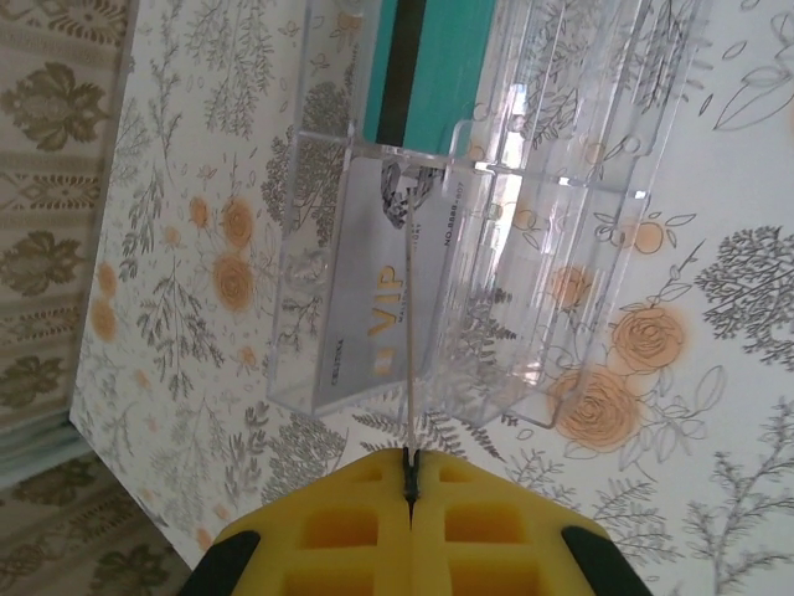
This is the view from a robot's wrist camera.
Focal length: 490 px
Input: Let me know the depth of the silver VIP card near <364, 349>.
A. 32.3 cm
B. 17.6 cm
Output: B.
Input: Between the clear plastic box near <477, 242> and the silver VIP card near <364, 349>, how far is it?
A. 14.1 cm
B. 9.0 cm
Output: B.
